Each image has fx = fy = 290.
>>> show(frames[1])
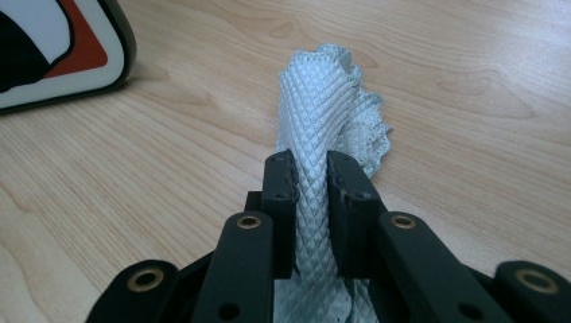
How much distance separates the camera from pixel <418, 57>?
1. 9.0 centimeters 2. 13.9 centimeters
2

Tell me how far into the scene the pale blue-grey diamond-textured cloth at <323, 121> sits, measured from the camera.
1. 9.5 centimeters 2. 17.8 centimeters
1

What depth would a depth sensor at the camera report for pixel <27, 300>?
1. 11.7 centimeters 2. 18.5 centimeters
1

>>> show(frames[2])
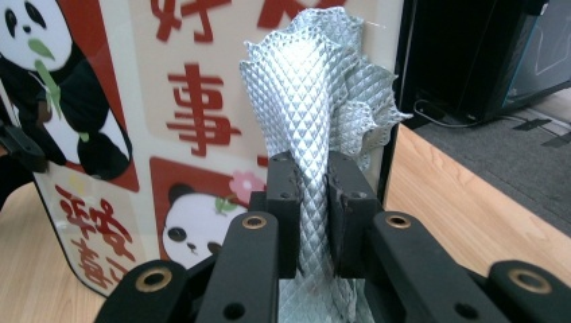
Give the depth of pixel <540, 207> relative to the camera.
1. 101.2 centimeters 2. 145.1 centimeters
1

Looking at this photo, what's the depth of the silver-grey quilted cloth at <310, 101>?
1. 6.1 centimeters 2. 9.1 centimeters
2

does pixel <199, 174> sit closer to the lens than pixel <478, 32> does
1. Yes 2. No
1

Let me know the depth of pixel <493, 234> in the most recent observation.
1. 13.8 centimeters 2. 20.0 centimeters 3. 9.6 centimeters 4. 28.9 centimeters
4

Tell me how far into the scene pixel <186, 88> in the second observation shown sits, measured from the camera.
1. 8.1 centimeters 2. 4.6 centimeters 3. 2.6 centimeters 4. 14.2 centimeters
4

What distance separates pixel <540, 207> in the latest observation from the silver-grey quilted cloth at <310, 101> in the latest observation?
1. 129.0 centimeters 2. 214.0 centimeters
1

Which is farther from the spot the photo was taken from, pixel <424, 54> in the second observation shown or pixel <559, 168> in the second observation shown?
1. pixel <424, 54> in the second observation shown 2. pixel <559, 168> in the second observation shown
1

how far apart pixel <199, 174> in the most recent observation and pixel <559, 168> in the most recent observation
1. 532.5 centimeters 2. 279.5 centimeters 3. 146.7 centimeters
3

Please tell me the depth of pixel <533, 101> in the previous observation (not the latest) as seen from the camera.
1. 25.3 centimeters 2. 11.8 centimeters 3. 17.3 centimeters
2

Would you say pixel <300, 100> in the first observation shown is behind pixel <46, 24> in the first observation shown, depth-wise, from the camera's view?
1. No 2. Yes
1

